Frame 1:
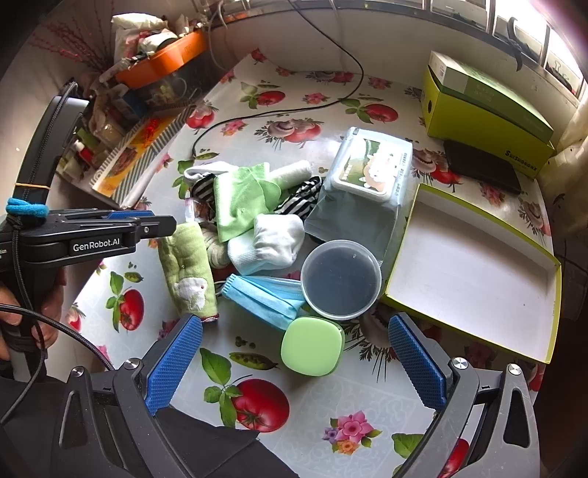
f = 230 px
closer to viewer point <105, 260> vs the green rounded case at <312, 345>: green rounded case at <312, 345>
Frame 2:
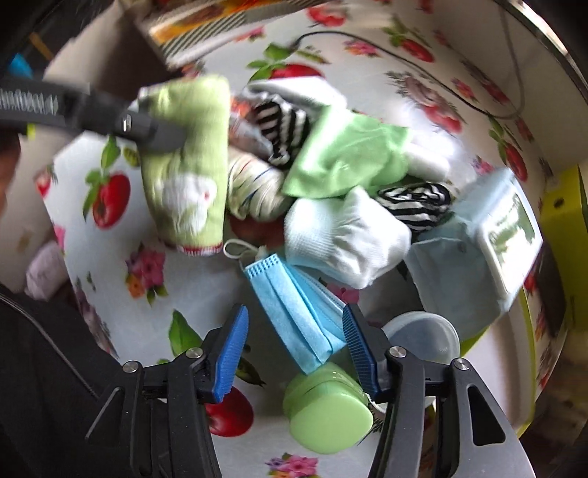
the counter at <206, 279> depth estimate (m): 0.178
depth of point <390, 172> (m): 0.151
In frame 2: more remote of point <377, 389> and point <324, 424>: point <324, 424>
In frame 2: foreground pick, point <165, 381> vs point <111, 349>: point <165, 381>
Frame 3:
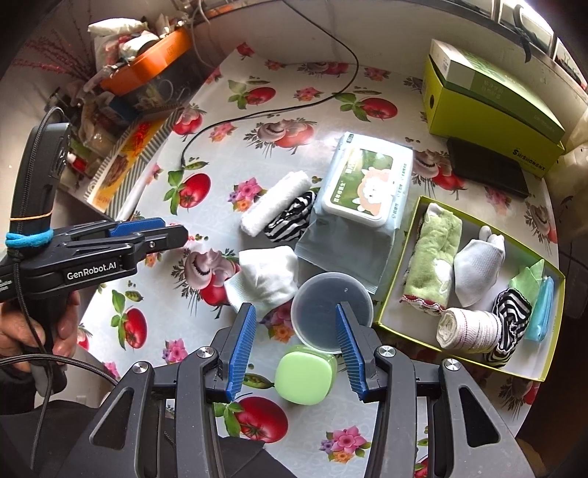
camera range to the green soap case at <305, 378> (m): 0.169
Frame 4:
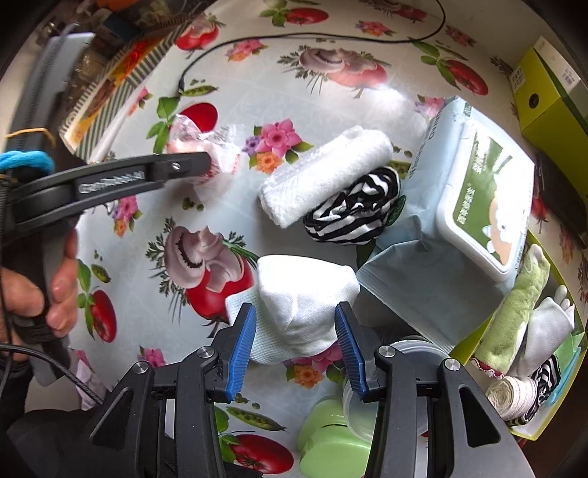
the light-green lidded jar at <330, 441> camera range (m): 0.098
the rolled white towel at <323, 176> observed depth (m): 0.142
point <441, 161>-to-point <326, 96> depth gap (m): 0.075
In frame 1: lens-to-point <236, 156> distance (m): 0.363
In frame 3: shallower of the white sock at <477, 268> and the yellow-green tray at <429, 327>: white sock
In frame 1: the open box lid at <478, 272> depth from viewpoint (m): 0.213
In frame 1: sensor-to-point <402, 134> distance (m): 0.326
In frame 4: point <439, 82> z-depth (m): 0.165
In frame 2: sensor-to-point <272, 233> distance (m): 0.183
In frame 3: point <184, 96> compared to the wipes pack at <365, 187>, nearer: wipes pack at <365, 187>
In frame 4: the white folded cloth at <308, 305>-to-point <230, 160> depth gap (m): 0.059
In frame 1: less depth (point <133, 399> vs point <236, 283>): point <133, 399>
